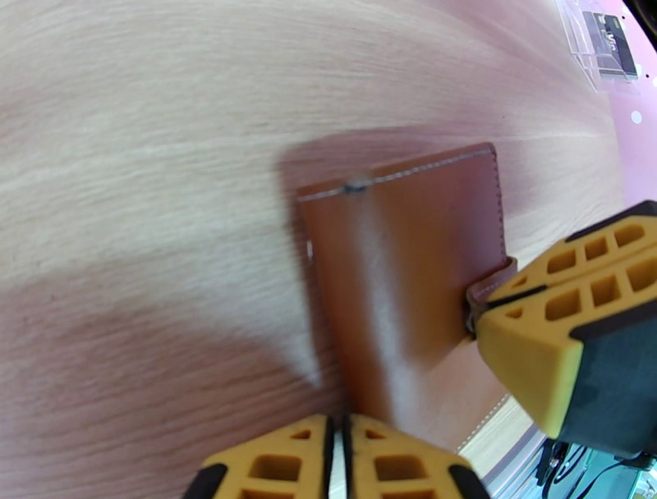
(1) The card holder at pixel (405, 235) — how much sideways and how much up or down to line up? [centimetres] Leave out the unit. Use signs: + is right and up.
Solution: [+1.6, +5.0]
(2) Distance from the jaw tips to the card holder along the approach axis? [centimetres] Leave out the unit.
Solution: 1.9
